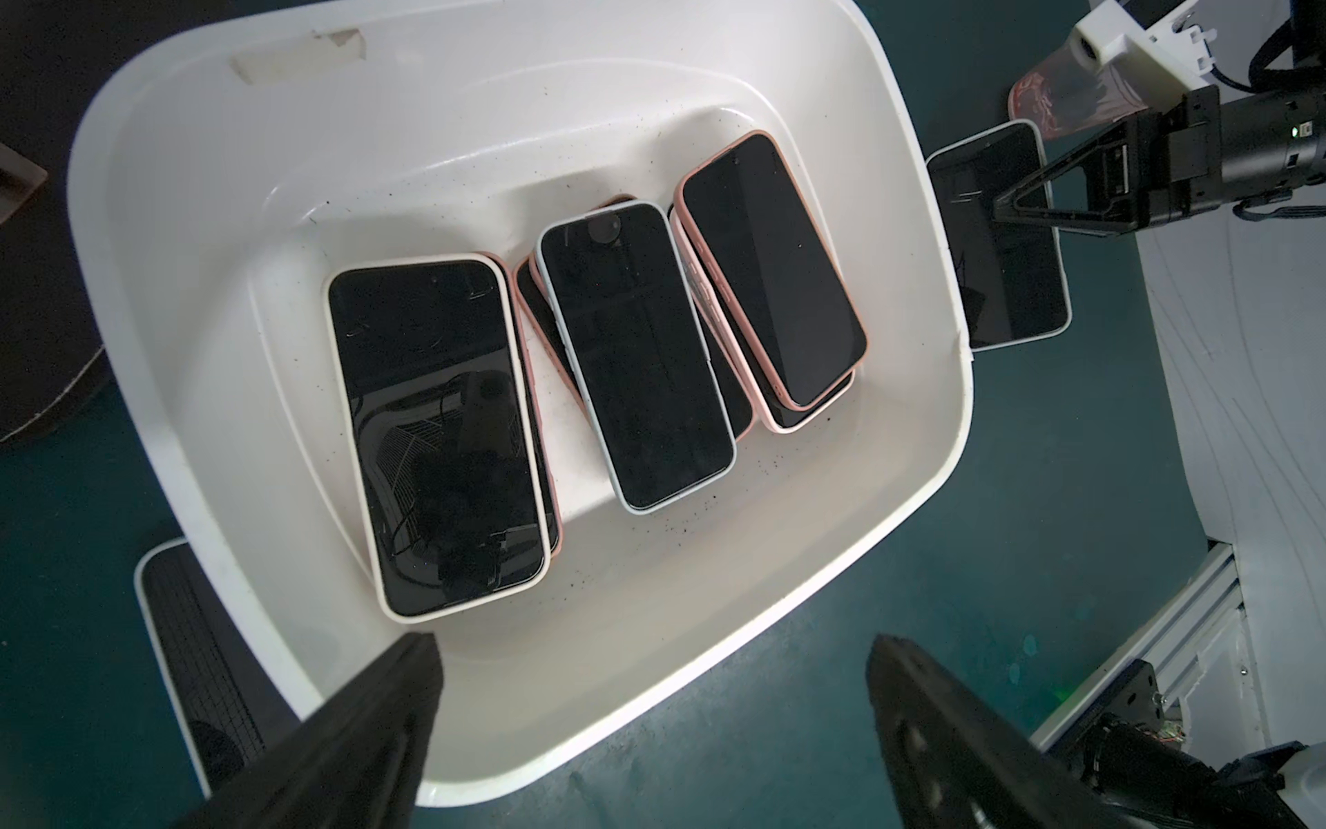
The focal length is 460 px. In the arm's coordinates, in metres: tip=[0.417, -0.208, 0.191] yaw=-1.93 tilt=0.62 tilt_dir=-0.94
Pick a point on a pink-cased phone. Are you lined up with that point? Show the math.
Pink-cased phone: at (679, 197)
Spot straight below the gripper: (550, 525)
Gap right in the picture ≈ 0.068 m
Gap up in the picture ≈ 0.161 m
Picture right, in the arm's axes = (cos(yaw), sin(yaw)) = (cos(-1.93), sin(-1.93)) = (-0.352, -0.936)
Picture up, in the arm's axes = (-sin(yaw), cos(yaw)) = (0.936, -0.352)
Move = gap right · picture right + gap up · picture up = 0.068 · (-0.352, -0.936) + 0.161 · (0.936, -0.352) = (0.127, -0.120) m
Goal = tip + move = (0.417, -0.208) + (0.127, -0.120) = (0.544, -0.328) m
Distance to move = √(0.127² + (-0.120)²) = 0.175 m
Lined up (within 0.02 m)? 0.175 ≥ 0.02, so no
